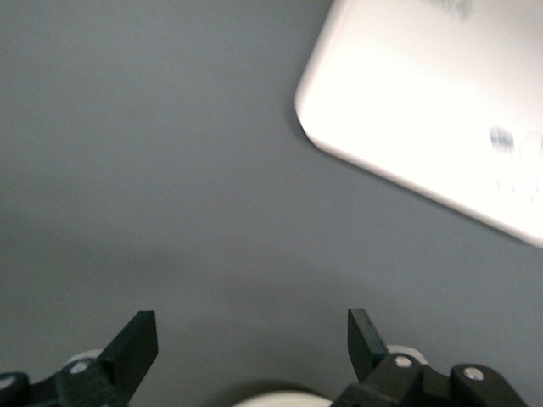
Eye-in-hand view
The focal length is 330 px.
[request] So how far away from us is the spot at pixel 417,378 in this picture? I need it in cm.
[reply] around 9.8 cm
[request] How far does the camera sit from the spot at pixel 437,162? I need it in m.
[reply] around 0.318 m
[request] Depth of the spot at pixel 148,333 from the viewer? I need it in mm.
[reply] around 143 mm
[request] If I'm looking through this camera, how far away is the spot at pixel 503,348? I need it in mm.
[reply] around 350 mm
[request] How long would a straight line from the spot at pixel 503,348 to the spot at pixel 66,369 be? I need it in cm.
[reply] around 41.0 cm
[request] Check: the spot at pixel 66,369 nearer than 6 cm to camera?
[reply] no
